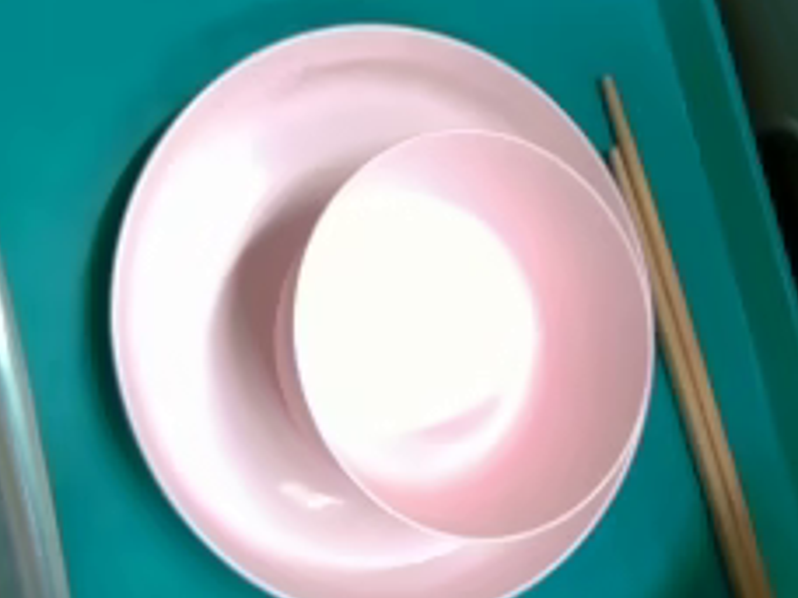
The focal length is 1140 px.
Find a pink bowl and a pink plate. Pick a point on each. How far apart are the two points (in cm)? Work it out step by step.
Pink bowl: at (470, 285), depth ≈ 37.8 cm
Pink plate: at (358, 85), depth ≈ 36.5 cm
Offset in the image plane ≈ 7.4 cm
Depth offset = 37.8 - 36.5 = 1.3 cm
Total distance = √(offset in the image plane² + depth offset²) = √(7.4² + 1.3²) = 7.5 cm
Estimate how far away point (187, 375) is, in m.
0.336
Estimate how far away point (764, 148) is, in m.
0.442
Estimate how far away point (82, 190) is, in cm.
33.8
